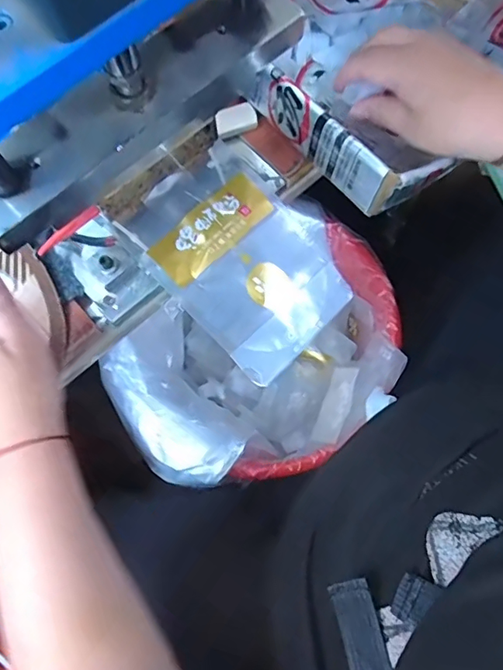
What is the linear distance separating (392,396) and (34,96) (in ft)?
1.429

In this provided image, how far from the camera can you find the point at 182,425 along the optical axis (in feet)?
1.816

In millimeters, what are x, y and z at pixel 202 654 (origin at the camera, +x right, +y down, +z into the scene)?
(-52, 340, 530)

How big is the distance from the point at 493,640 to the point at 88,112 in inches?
13.30

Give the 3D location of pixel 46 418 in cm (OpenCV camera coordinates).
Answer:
(-13.6, 5.5, 33.1)

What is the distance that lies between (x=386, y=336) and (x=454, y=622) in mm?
410

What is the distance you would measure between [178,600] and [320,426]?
25.4 centimetres

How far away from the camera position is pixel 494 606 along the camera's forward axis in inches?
8.85

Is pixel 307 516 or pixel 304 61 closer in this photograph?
pixel 307 516

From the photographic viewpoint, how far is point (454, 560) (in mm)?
284

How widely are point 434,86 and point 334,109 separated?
11.7cm

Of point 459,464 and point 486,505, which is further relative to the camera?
point 459,464

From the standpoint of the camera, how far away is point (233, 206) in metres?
0.376

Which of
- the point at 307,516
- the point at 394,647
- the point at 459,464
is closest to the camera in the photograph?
the point at 394,647

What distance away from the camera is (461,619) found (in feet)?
0.761

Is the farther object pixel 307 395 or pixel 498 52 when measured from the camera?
pixel 307 395

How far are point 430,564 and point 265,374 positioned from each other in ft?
0.510

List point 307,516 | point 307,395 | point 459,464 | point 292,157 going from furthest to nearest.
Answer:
point 307,395, point 292,157, point 307,516, point 459,464

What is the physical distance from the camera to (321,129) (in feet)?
1.334

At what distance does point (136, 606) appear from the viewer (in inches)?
12.72

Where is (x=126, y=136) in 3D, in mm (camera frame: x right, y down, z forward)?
(-73, -115, 290)

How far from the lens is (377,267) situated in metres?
0.634

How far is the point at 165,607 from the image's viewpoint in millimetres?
548
